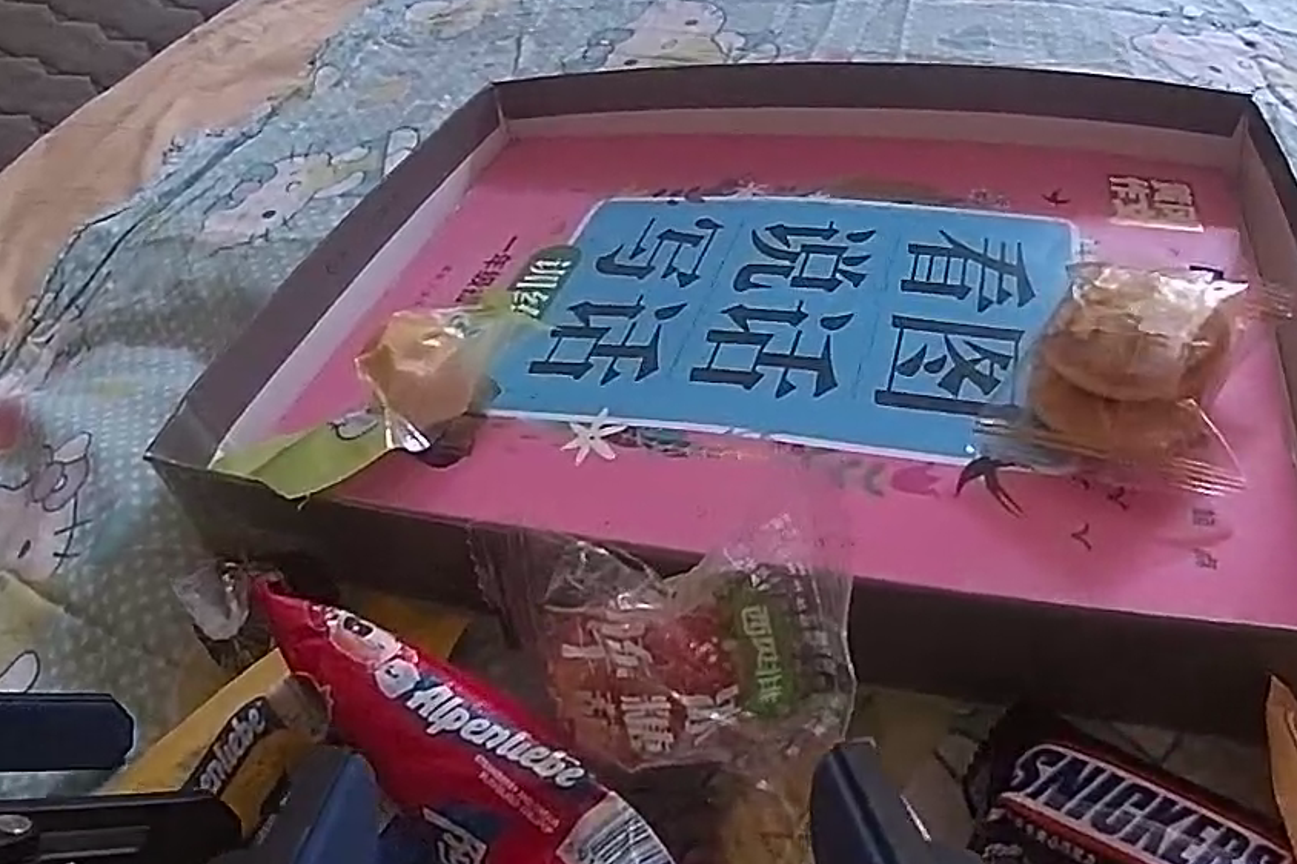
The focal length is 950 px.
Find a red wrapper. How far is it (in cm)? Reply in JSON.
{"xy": [555, 850], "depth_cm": 14.9}
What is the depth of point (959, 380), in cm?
23.2
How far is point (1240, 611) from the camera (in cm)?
16.5
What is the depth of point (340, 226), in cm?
30.7
